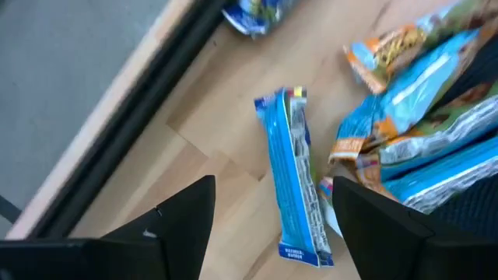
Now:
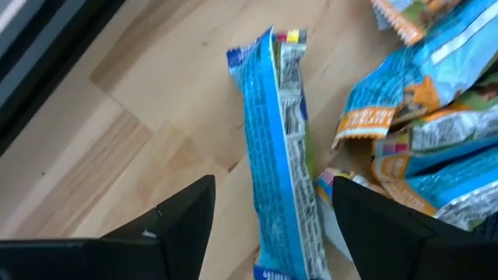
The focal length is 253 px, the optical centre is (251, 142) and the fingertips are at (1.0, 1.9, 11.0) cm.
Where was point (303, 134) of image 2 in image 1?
[307, 155]
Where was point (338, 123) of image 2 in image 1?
[331, 146]
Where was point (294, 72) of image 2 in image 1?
[299, 117]
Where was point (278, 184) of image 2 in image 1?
[292, 189]
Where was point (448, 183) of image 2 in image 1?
[408, 185]
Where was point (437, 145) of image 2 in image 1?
[396, 161]
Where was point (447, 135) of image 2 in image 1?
[402, 154]
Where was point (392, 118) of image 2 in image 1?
[362, 145]
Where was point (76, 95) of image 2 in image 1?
[157, 134]
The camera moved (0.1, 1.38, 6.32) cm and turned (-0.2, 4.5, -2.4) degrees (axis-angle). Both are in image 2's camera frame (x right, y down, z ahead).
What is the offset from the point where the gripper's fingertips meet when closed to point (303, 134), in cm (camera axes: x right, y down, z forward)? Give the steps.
In image 1: (307, 155)
Lens distortion: small
With the camera's turn undone = (307, 155) rotated by (0.2, -4.5, 2.4) degrees = (286, 156)
Shift in y = 156 − 134 = 22 px
Pixels from centre = 156 − 142 = 14 px
Depth = (focal length × move down − pixels from centre × move ahead) / shift = (253 × 1.38 − 14 × 6.32) / 22 = (349.14 − 88.48) / 22 = 260.66 / 22 = 11.8 cm
Right of the camera = (x − centre x) × depth / focal length = (303 − 251) × 11.8 / 253 = 2.4 cm
Down from the camera = (y − centre y) × depth / focal length = (134 − 142) × 11.8 / 253 = -0.4 cm
From the fingertips = (right, down, depth) − fingertips = (2.4, -0.4, 11.8) − (1.0, 1.9, 11.0) = (1.4, -2.3, 0.8) cm
If I closed now, would that point be between the fingertips? no
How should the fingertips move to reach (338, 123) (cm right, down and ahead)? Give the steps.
In image 1: (331, 146)
Lens distortion: small
With the camera's turn undone = (331, 146) rotated by (0.2, -4.5, 2.4) degrees = (309, 148)
Shift in x = 309 − 338 = -29 px
Pixels from centre = 309 − 251 = 58 px
Depth = (focal length × move right − pixels from centre × move ahead) / shift = (253 × 0.1 − 58 × 6.32) / (-29) = (25.3 − 366.56) / (-29) = -341.26 / (-29) = 11.8 cm
Right of the camera = (x − centre x) × depth / focal length = (338 − 251) × 11.8 / 253 = 4.1 cm
Down from the camera = (y − centre y) × depth / focal length = (123 − 142) × 11.8 / 253 = -0.9 cm
From the fingertips = (right, down, depth) − fingertips = (4.1, -0.9, 11.8) − (1.0, 1.9, 11.0) = (3.1, -2.8, 0.8) cm
If I closed now, would that point be between the fingertips? no
